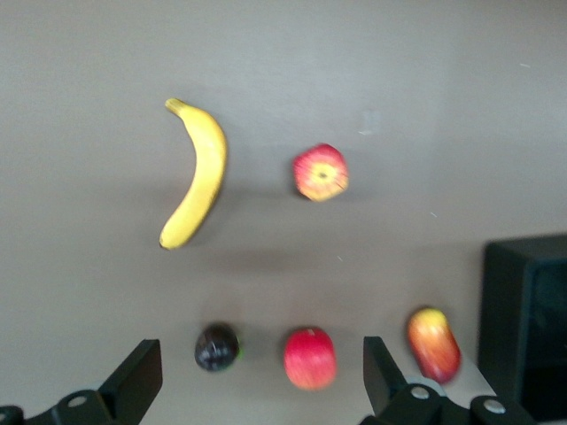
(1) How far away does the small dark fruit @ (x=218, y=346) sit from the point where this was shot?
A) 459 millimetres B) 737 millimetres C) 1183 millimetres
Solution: A
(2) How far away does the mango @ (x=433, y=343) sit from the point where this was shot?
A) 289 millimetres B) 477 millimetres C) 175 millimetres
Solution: B
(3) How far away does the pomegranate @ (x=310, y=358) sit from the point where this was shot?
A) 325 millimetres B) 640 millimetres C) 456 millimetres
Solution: C
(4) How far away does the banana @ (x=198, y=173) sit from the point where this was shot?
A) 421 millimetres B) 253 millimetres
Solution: A
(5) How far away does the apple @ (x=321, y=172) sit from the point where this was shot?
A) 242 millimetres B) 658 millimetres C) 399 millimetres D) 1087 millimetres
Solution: C
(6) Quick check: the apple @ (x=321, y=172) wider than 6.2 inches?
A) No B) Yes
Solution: A
